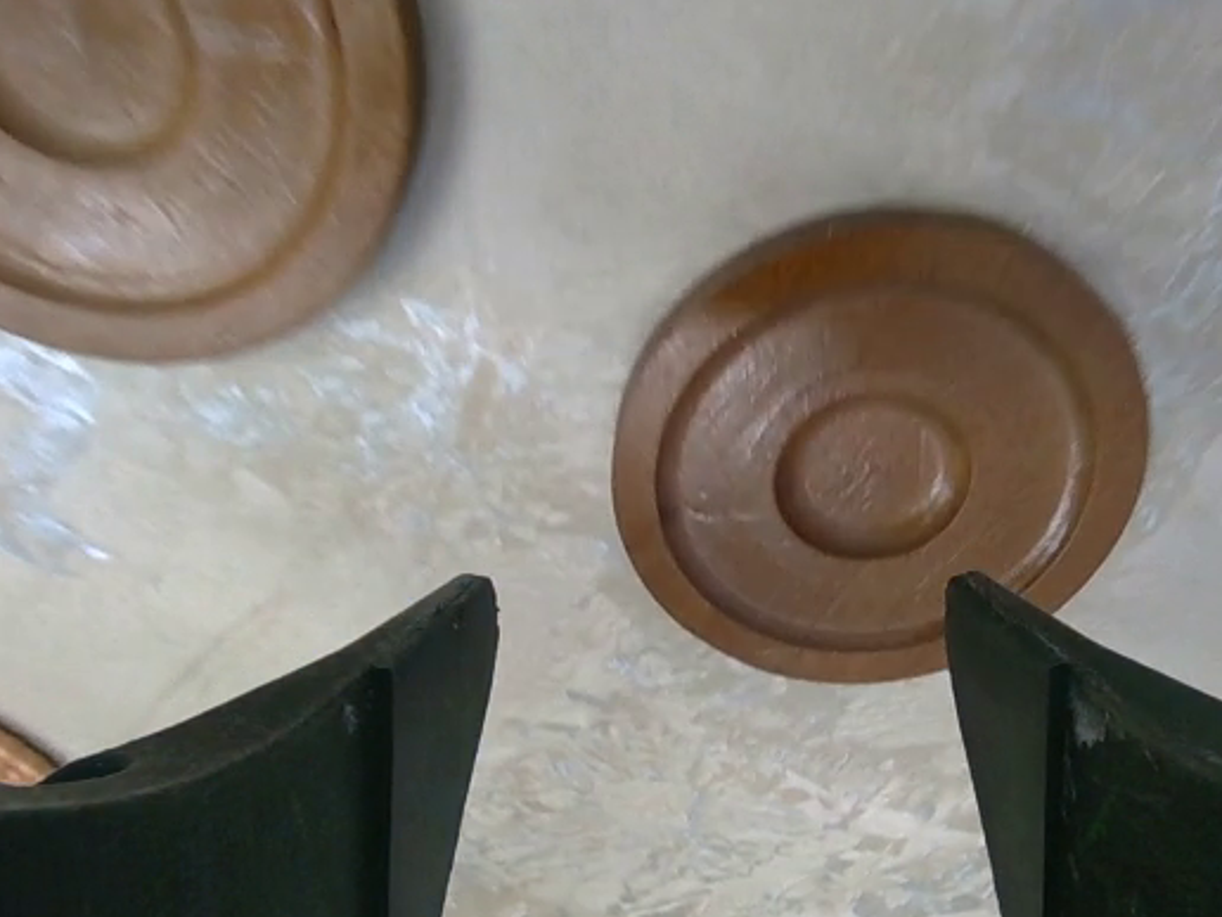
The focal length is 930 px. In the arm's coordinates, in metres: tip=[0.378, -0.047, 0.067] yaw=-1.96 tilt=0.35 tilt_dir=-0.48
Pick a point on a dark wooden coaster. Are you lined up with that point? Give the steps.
Dark wooden coaster: pixel (886, 406)
Where the gripper would land: (712, 442)
Offset right in the picture ≈ 0.035 m
Offset up in the picture ≈ 0.008 m
Picture right, in the arm's axes = (cos(yaw), sin(yaw)) = (cos(-1.96), sin(-1.96)) = (-0.379, -0.925)
Picture up, in the arm's axes = (-sin(yaw), cos(yaw)) = (0.925, -0.379)
Move = offset right × picture right + offset up × picture up = 0.035 × (-0.379, -0.925) + 0.008 × (0.925, -0.379) = (-0.006, -0.035) m
Goal = tip + move = (0.378, -0.047) + (-0.006, -0.035) = (0.372, -0.082) m
Distance to move = √((-0.006)² + (-0.035)²) = 0.036 m
Lined up (within 0.02 m)? 0.036 ≥ 0.02, so no
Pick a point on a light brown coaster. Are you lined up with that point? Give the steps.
Light brown coaster: pixel (185, 88)
Where the gripper would land: (712, 442)
Offset right in the picture ≈ -0.086 m
Offset up in the picture ≈ 0.070 m
Picture right, in the arm's axes = (cos(yaw), sin(yaw)) = (cos(-1.96), sin(-1.96)) = (-0.379, -0.925)
Picture up, in the arm's axes = (-sin(yaw), cos(yaw)) = (0.925, -0.379)
Move = offset right × picture right + offset up × picture up = -0.086 × (-0.379, -0.925) + 0.070 × (0.925, -0.379) = (0.097, 0.053) m
Goal = tip + move = (0.378, -0.047) + (0.097, 0.053) = (0.475, 0.006) m
Distance to move = √(0.097² + 0.053²) = 0.111 m
Lined up (within 0.02 m)? 0.111 ≥ 0.02, so no
